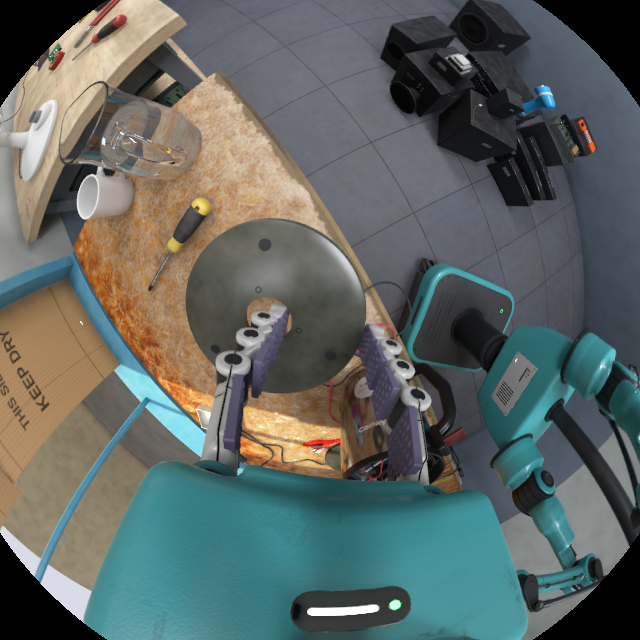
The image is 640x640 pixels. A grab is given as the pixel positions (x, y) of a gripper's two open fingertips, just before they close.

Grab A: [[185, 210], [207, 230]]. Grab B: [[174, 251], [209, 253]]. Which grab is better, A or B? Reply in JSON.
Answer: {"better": "A", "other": "slips"}

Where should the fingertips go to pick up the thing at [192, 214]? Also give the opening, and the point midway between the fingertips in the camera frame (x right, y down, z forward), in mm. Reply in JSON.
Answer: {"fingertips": [[174, 226], [210, 227]], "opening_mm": 74, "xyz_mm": [-210, -152, 319]}

